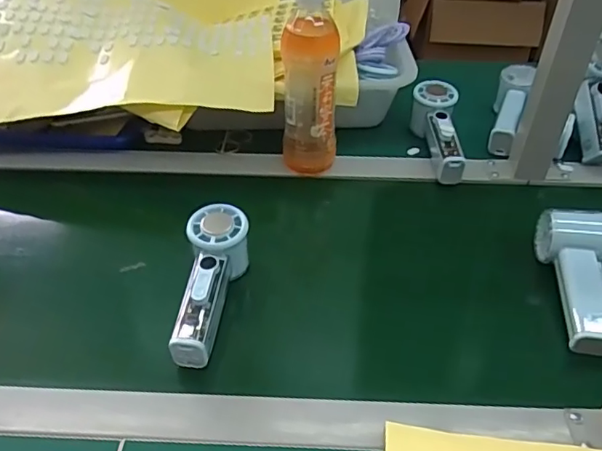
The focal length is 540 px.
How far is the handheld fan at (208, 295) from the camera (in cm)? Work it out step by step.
Edges: (224, 203), (198, 368)
Physical size ≈ 15.6 cm
Apparent size = √((224 − 198)² + (368 − 203)²) = 167 px
Distance = focal length × physical size / apparent size = 540 × 15.6 / 167 = 50.4 cm
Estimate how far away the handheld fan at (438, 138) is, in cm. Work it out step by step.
Edges: (431, 80), (441, 184)
Physical size ≈ 13.4 cm
Apparent size = √((441 − 431)² + (184 − 80)²) = 104 px
Distance = focal length × physical size / apparent size = 540 × 13.4 / 104 = 69.6 cm
